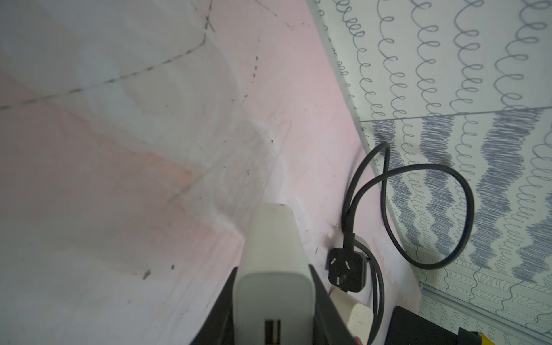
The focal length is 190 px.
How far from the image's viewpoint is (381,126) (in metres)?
0.26

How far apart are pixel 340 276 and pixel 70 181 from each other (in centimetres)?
21.0

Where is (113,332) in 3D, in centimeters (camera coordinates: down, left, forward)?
(6.8, 7.0, 8.6)

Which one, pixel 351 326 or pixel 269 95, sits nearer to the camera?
pixel 269 95

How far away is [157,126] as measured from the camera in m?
0.09

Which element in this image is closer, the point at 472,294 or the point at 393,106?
the point at 393,106

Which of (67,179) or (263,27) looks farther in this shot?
(263,27)

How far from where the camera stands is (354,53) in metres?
0.20

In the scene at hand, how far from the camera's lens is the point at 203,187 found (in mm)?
107

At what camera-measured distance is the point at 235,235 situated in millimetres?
125

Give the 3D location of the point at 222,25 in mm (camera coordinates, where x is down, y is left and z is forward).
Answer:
(-74, 27, 107)

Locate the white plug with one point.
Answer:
(270, 254)

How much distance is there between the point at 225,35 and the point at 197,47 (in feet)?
0.06

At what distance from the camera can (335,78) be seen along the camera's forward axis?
0.610 ft

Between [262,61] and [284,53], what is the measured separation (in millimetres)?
24

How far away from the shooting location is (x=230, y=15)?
110 millimetres

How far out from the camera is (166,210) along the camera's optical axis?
0.315 feet

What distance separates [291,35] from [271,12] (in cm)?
2.1
